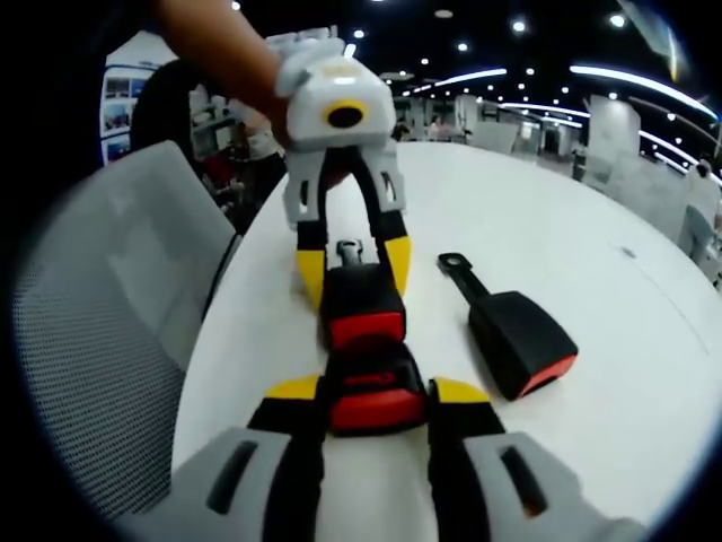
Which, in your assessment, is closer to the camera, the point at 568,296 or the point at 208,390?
the point at 208,390

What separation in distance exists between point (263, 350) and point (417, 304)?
12.3 centimetres

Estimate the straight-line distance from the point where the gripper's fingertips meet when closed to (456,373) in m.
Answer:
0.05

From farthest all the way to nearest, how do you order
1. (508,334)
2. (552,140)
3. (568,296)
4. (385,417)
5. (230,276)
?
(552,140) > (230,276) > (568,296) > (508,334) > (385,417)

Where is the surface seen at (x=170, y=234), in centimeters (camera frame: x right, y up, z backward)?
(-22.0, 4.7, -19.4)

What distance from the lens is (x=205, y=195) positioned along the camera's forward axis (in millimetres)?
274

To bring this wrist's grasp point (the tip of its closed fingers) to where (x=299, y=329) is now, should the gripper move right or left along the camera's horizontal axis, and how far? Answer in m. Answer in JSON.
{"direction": "left", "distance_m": 0.056}

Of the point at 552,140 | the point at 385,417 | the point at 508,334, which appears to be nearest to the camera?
the point at 385,417

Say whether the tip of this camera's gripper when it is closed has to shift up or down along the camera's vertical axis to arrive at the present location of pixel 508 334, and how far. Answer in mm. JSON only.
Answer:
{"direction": "up", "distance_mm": 28}

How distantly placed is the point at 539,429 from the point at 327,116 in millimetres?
229

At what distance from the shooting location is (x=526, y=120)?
3905mm

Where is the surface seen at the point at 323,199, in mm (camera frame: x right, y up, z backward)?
(-37, 61, -180)

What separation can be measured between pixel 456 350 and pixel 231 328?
6.85 inches

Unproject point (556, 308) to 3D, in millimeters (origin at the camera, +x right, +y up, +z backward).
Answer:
(169, -29, -165)

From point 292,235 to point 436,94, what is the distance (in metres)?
6.32

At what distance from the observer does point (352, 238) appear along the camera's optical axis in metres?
0.28

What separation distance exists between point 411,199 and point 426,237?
0.487ft

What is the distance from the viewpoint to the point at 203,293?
0.23m

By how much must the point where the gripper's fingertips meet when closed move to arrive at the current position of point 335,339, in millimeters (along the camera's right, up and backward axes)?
(-24, 25, -11)

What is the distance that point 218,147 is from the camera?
1.90 meters

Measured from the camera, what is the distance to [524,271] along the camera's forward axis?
0.21m

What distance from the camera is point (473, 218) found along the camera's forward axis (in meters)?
0.32

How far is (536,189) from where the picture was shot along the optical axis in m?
0.48

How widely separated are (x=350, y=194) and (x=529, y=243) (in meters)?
0.32

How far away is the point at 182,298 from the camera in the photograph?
19.1 centimetres

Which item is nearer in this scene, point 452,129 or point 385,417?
point 385,417

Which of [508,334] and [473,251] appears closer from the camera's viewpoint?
[508,334]
